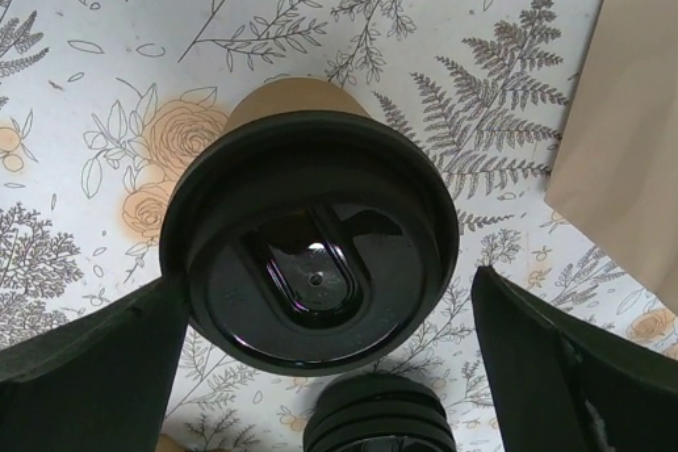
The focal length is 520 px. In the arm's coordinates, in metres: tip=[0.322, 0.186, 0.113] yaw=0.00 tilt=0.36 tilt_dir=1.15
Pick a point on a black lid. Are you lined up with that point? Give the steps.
Black lid: pixel (310, 229)
Where the gripper would land: (330, 275)
Offset right in the image ~ -0.006 m
Offset up in the image ~ 0.021 m
Image right, in the arm's axes = (cos(yaw), sin(yaw)) = (cos(0.00), sin(0.00)) = (1.000, 0.000)
Image up, in the arm's axes = (-sin(yaw), cos(yaw)) = (0.000, 1.000)
Move = offset right * image right + offset up * image up = -0.006 * (1.000, 0.000) + 0.021 * (0.000, 1.000) = (-0.006, 0.021) m
Goal = tip + move = (0.322, 0.186) + (-0.006, 0.021) = (0.316, 0.207) m
Length of the move = sqrt((-0.006)**2 + 0.021**2) = 0.022 m
Lined up (within 0.02 m)? 0.022 >= 0.02, so no
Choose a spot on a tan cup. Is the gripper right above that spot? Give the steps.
Tan cup: pixel (298, 92)
Where the gripper would land: (330, 275)
Offset right in the image ~ -0.001 m
Offset up in the image ~ 0.029 m
Image right, in the arm's axes = (cos(yaw), sin(yaw)) = (cos(0.00), sin(0.00)) = (1.000, 0.000)
Image up, in the arm's axes = (-sin(yaw), cos(yaw)) = (0.000, 1.000)
Move = offset right * image right + offset up * image up = -0.001 * (1.000, 0.000) + 0.029 * (0.000, 1.000) = (-0.001, 0.029) m
Goal = tip + move = (0.322, 0.186) + (-0.001, 0.029) = (0.321, 0.215) m
Length of the move = sqrt((-0.001)**2 + 0.029**2) = 0.029 m
Lined up (within 0.02 m)? 0.029 >= 0.02, so no
